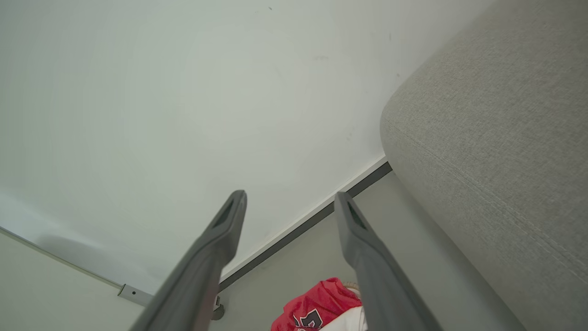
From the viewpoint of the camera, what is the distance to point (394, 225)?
636mm

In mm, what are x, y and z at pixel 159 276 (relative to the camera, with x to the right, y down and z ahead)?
(-596, 421, 989)

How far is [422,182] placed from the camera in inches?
12.33

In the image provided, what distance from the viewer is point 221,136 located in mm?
670

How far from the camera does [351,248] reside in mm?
84

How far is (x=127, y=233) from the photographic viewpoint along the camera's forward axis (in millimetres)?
852

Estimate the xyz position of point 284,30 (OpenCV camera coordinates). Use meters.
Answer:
(-0.018, -0.373, 0.536)

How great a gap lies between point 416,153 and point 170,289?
13.10 inches

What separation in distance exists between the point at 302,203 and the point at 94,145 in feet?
2.253

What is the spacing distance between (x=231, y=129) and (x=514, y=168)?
623mm

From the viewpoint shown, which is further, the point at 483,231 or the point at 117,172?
the point at 117,172

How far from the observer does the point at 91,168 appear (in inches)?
27.61

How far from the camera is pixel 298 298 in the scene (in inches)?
19.26

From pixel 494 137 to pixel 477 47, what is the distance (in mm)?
159

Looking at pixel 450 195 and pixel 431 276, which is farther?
pixel 431 276

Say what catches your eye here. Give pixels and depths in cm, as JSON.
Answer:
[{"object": "seat", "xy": [496, 138], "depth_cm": 20.8}, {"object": "clothing", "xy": [317, 303], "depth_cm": 47.5}]

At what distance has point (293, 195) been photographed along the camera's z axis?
801 mm

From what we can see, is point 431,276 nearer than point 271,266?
Yes
